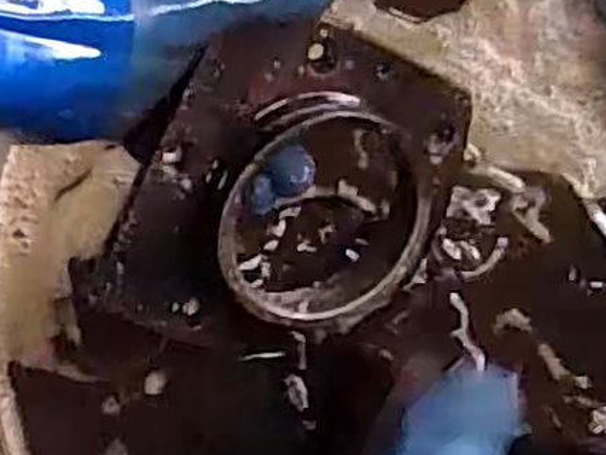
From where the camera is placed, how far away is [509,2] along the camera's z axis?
21.15 inches

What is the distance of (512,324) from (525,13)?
0.597 feet

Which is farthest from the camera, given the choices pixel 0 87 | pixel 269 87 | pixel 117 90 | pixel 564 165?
pixel 564 165

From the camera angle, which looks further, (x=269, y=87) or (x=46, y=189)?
(x=46, y=189)

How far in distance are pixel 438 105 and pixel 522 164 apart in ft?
0.29

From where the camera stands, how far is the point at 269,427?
0.43m

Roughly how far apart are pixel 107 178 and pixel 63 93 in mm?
152

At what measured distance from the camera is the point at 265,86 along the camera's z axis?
393 millimetres

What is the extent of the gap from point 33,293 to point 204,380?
0.09 meters

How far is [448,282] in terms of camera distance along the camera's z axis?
1.523ft

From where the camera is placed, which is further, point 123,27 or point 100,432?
point 100,432

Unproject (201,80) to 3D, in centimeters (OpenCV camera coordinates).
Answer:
(-3.9, -5.6, 37.9)

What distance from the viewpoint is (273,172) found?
0.40 metres

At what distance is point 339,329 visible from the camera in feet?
1.50

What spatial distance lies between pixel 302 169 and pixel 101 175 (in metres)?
0.12

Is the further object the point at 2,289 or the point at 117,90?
the point at 2,289

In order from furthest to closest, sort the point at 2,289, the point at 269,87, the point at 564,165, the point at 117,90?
the point at 564,165 → the point at 2,289 → the point at 269,87 → the point at 117,90

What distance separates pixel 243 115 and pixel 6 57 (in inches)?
4.44

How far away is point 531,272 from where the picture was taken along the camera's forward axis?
0.47m

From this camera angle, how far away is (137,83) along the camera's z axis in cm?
35.0

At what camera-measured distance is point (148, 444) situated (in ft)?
1.41

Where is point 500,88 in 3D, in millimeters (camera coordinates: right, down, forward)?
(102, -72, 511)

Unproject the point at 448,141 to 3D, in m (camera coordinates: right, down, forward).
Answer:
(0.065, -0.038, 0.437)
